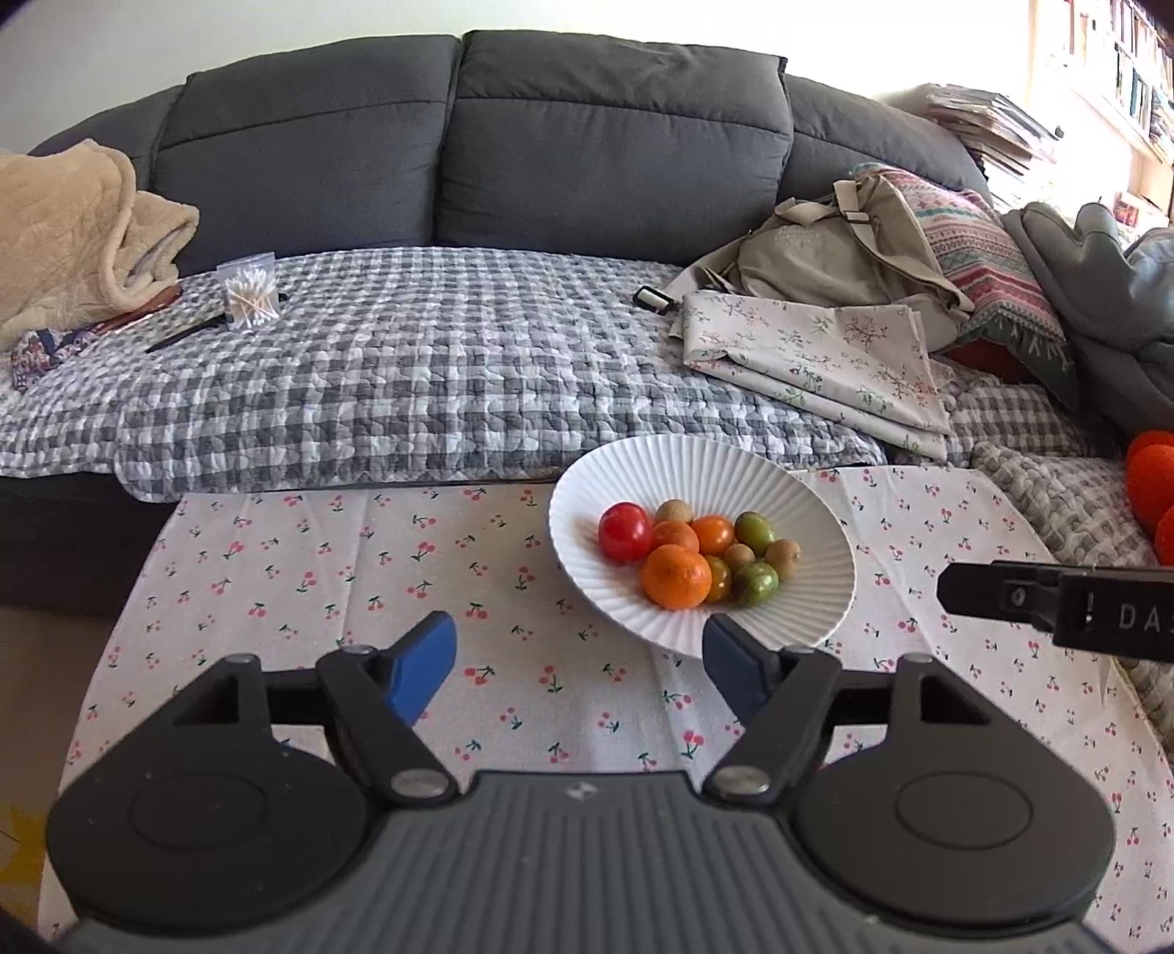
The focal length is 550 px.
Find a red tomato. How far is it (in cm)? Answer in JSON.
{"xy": [625, 525], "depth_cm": 34.4}
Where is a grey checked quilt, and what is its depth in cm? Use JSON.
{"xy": [430, 365], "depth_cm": 45.8}
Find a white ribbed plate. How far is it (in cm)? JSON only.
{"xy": [719, 478], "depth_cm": 42.7}
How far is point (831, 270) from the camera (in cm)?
67.2
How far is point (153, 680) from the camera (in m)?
0.26
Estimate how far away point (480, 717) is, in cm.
28.8
